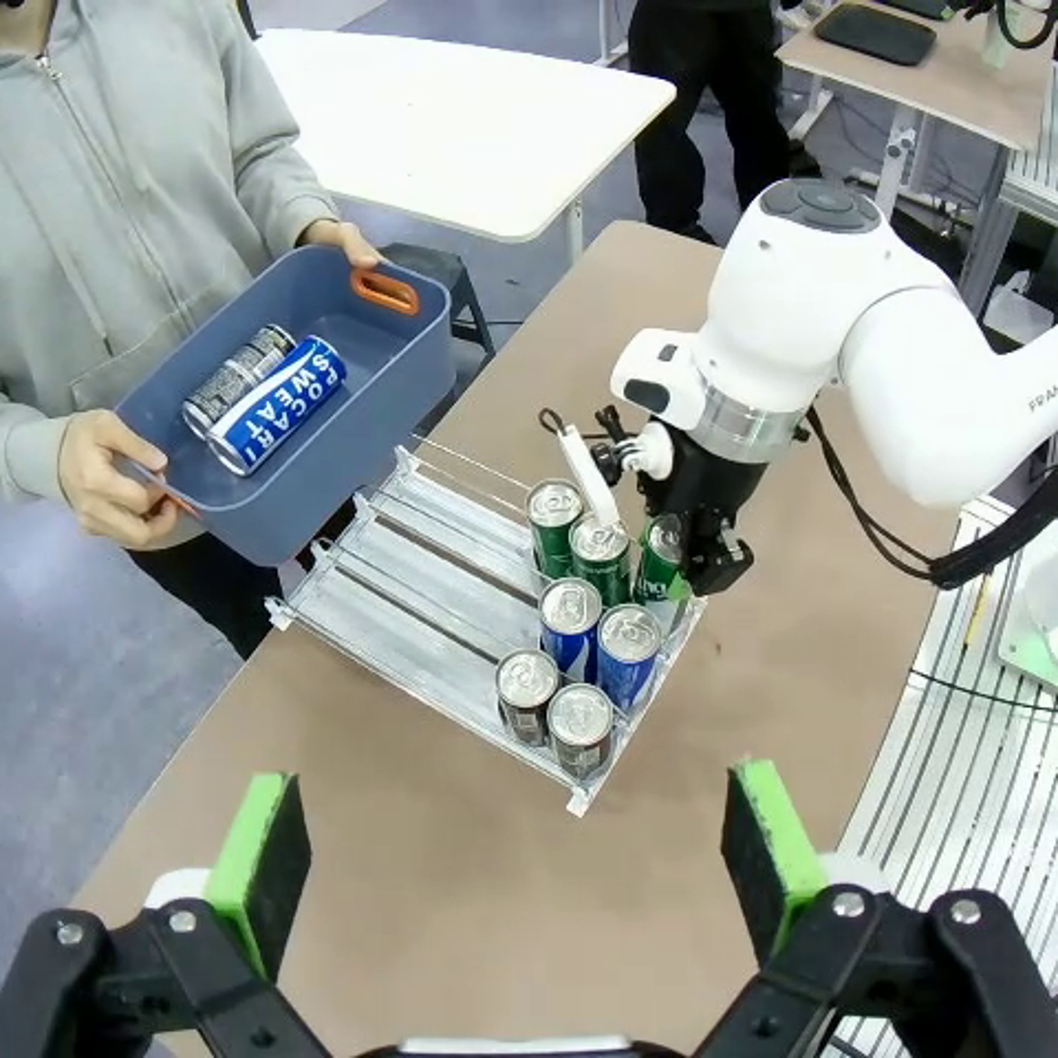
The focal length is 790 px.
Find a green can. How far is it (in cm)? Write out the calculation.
Position in the image: (594, 563)
Edges: (574, 562), (629, 562)
Apparent size = 629 - 574 = 55 px
True size ≈ 4.7 cm
Depth = focal length * true size / apparent size = 790 * 4.7 / 55 = 67.5 cm
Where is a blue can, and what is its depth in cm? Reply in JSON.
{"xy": [252, 430], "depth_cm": 64.4}
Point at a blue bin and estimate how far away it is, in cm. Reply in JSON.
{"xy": [384, 320], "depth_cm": 75.6}
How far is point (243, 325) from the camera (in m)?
0.696
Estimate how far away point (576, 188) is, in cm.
118.3
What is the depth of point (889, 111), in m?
2.929
